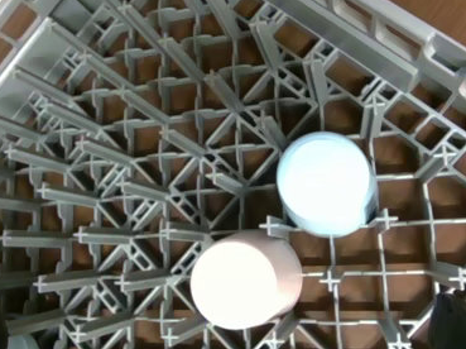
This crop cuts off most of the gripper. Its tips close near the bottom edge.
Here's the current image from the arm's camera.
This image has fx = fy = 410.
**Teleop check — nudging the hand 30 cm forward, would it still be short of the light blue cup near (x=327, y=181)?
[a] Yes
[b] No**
[b] No

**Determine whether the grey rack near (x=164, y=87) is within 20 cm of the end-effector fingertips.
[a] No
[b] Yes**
[a] No

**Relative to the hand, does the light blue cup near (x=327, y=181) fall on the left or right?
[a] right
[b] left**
[a] right

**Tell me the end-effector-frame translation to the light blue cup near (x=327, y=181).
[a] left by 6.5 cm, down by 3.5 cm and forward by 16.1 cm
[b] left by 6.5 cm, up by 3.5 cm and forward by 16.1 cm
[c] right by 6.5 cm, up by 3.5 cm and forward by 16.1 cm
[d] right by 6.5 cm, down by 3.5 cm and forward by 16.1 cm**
[d] right by 6.5 cm, down by 3.5 cm and forward by 16.1 cm

